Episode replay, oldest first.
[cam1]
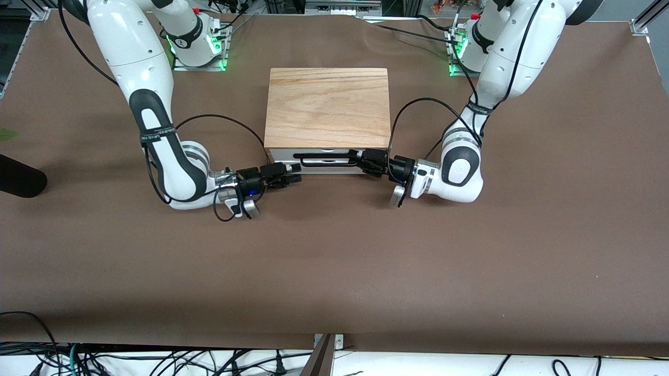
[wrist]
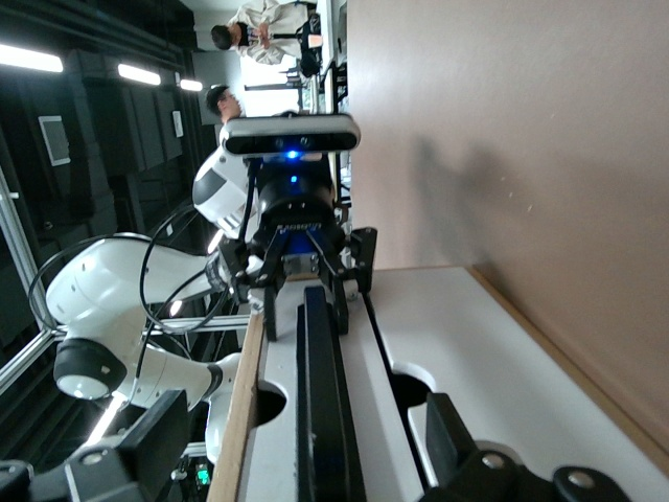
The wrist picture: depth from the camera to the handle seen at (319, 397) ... 0.173 meters.
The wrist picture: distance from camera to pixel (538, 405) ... 0.206 meters.
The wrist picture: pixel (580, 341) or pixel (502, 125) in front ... Pixel (580, 341).
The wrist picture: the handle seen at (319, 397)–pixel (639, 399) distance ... 0.159 meters.
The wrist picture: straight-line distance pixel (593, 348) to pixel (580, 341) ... 0.010 meters.
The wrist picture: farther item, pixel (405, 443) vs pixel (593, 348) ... Pixel (593, 348).
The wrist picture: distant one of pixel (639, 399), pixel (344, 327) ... Pixel (344, 327).
